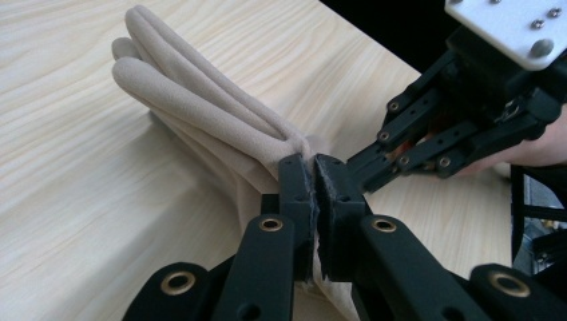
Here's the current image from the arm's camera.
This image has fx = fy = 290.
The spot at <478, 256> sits 0.23 meters from the camera.
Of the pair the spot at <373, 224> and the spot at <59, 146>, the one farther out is the spot at <59, 146>.
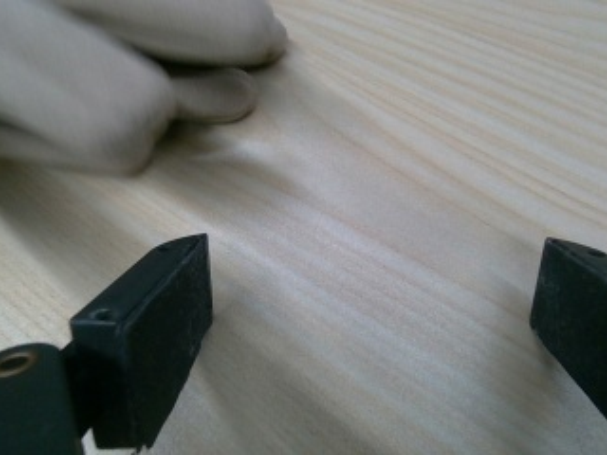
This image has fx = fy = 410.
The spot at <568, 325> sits 0.07 meters from the camera.
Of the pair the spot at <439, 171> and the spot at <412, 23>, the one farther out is the spot at <412, 23>.
